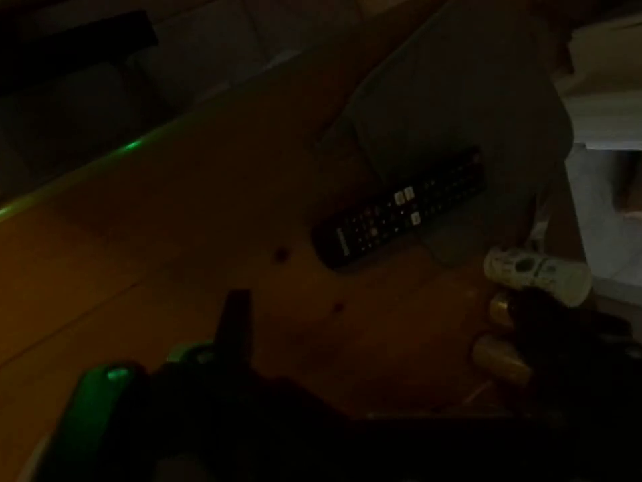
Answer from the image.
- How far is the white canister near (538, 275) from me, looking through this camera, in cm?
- 45.7 centimeters
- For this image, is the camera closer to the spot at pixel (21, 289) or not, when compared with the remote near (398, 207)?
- yes
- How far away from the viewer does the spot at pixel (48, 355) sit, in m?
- 0.321 meters
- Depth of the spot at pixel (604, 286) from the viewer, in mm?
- 760 millimeters
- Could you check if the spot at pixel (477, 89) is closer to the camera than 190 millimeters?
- no
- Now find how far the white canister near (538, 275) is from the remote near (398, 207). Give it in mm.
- 151 millimeters
